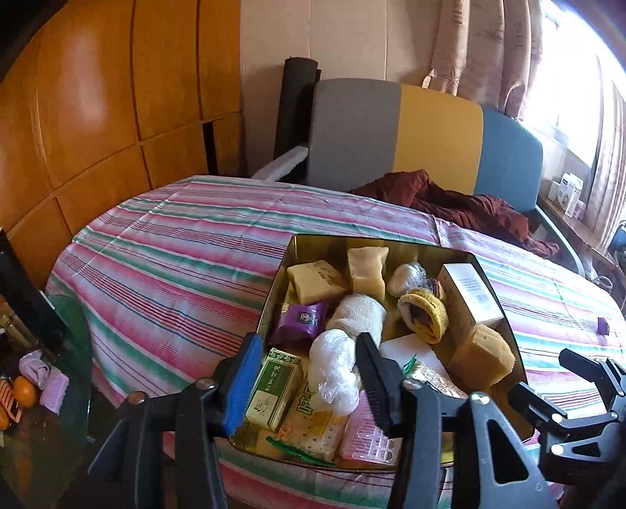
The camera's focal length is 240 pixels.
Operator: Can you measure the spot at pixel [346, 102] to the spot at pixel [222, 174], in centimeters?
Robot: The spot at pixel [222, 174] lies at a distance from the spot at pixel [346, 102] of about 72.0 cm.
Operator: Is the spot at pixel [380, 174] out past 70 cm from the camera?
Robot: Yes.
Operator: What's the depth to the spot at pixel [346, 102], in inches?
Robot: The camera is separated from the spot at pixel [346, 102] by 32.7 in.
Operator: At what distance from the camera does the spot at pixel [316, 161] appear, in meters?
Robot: Measured from the camera, the spot at pixel [316, 161] is 0.992 m away.
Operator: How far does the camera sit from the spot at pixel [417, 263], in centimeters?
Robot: The camera is separated from the spot at pixel [417, 263] by 31.9 cm.
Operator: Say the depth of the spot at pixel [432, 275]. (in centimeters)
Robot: The estimated depth of the spot at pixel [432, 275] from the camera is 33.5 cm.
